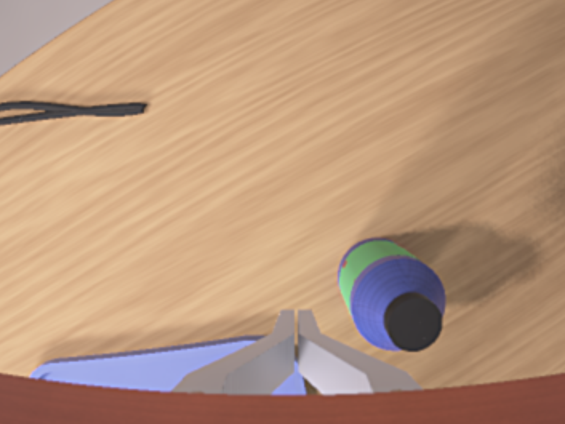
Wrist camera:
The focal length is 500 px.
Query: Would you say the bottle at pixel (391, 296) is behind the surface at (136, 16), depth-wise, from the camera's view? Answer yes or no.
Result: No.
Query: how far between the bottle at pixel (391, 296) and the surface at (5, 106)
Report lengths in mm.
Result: 326 mm.
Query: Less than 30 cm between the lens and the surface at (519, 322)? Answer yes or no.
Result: No.
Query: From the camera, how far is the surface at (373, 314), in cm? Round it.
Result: 27 cm.
